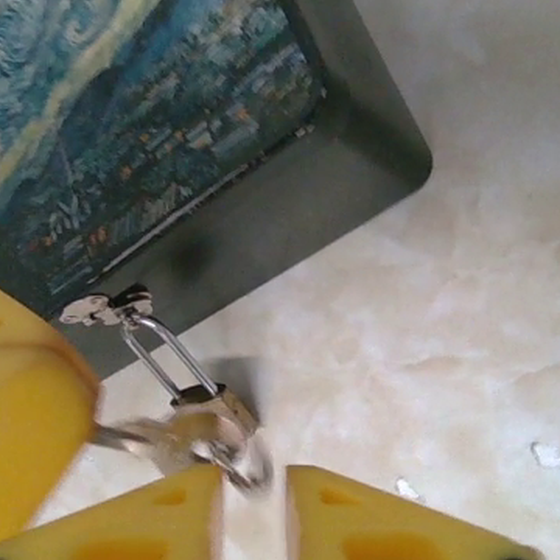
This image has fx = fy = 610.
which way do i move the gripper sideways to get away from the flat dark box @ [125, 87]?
right

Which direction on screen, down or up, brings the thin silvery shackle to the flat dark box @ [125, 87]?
up

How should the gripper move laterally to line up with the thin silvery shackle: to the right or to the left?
left

